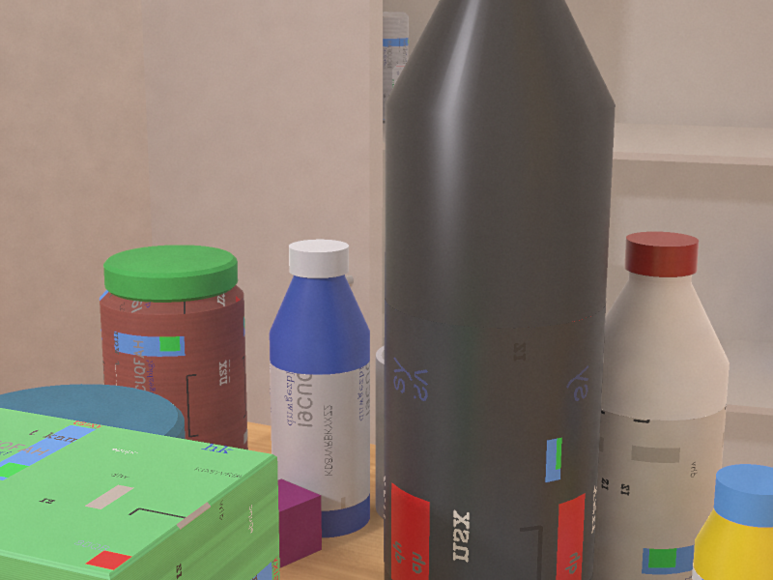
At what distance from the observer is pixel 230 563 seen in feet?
0.891

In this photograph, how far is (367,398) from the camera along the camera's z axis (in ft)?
2.113

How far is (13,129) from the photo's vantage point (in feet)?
9.218

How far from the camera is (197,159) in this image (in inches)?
53.96

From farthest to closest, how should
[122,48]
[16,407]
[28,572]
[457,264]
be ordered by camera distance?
[122,48], [457,264], [16,407], [28,572]

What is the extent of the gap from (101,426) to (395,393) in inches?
8.06

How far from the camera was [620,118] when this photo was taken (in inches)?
62.22

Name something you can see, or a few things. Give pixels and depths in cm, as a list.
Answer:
- bottle [658,416]: 51.8 cm

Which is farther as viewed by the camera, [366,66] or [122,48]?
[122,48]

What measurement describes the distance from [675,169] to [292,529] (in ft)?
3.547

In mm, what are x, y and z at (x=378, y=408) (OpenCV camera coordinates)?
(-4, 62, 658)

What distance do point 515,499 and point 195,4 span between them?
0.958 meters

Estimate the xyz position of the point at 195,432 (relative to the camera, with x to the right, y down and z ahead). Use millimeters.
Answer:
(-97, 72, 640)

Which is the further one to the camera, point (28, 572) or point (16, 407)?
point (16, 407)

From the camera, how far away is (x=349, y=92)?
112.1 centimetres

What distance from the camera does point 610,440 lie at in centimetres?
53.0

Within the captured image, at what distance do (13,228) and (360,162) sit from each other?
6.304 feet

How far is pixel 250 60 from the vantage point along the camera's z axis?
1.250m
